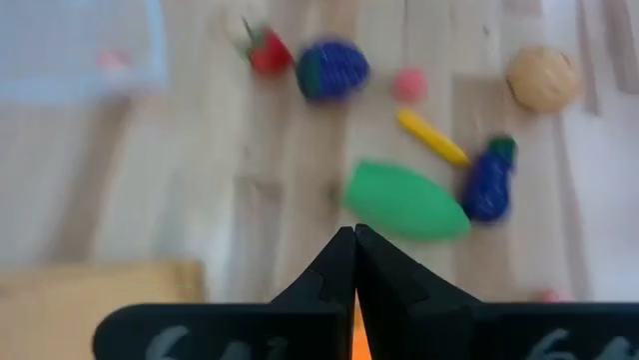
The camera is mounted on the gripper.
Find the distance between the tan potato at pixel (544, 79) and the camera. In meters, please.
0.251 meters

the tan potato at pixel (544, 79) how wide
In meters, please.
0.057 meters

